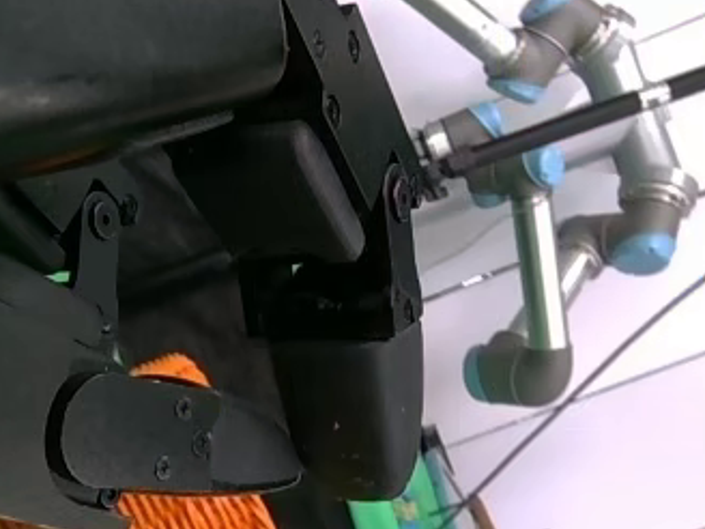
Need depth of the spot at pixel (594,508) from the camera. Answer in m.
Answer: 2.04 metres
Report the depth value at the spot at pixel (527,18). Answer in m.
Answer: 1.71 metres
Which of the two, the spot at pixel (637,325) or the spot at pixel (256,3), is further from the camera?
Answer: the spot at pixel (637,325)
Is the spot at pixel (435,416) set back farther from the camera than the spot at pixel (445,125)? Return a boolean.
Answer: true
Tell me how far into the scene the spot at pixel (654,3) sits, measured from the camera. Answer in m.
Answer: 1.99 metres
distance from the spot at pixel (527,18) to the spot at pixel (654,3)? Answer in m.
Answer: 0.46 metres
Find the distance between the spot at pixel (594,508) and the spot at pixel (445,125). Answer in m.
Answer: 1.07 metres
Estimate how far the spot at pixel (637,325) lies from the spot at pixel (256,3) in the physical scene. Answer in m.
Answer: 2.02 metres
